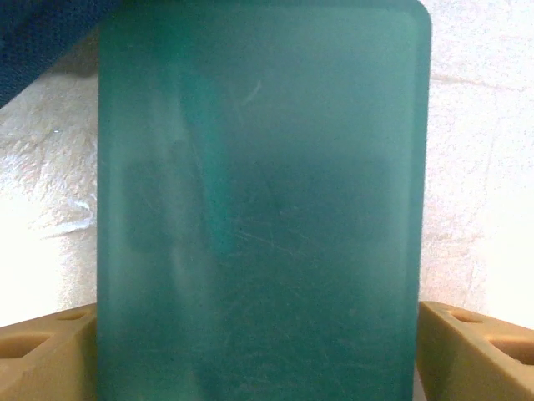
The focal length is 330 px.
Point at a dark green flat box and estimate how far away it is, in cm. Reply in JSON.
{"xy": [263, 209], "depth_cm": 6.9}
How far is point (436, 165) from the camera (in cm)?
9.1
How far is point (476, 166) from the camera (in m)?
0.091
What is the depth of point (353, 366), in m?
0.071
